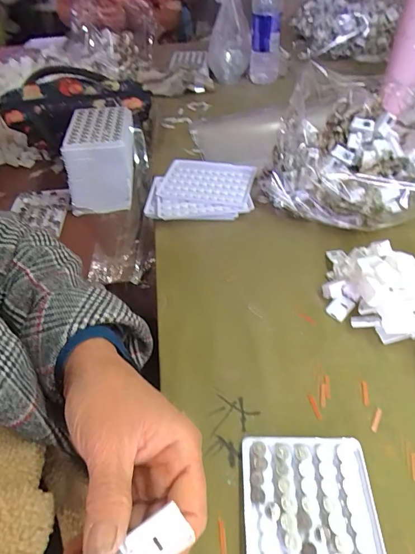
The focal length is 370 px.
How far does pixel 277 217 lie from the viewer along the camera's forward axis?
0.509 meters

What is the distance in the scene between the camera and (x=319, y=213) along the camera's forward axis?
18.80 inches

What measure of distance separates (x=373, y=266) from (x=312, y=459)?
0.191 meters

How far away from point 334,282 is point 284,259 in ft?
0.238

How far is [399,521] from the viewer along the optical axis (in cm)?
26.7

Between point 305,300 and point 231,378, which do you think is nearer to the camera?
point 231,378

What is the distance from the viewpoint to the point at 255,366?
0.360 meters

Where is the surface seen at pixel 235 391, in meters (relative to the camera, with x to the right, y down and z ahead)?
(0.026, 0.105, 0.342)

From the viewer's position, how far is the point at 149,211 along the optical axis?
521mm

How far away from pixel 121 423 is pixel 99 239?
0.409m

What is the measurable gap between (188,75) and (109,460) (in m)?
0.802

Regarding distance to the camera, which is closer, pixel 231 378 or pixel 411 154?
pixel 231 378

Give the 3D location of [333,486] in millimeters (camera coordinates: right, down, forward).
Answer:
(94, 156, 278)

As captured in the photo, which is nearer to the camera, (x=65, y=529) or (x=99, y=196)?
(x=65, y=529)

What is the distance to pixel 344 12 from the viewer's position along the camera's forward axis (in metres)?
0.927

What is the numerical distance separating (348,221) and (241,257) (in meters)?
0.144

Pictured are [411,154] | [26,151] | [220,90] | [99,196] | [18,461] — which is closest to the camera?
[18,461]

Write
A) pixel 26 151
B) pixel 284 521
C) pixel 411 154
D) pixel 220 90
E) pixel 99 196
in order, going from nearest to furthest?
pixel 284 521, pixel 411 154, pixel 99 196, pixel 26 151, pixel 220 90

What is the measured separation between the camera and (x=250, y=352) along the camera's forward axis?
14.54 inches

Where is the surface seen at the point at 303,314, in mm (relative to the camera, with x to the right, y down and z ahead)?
(103, 40, 399)

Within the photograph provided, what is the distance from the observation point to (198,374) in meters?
0.355

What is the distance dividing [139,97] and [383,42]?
0.654 metres

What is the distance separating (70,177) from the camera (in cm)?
56.9
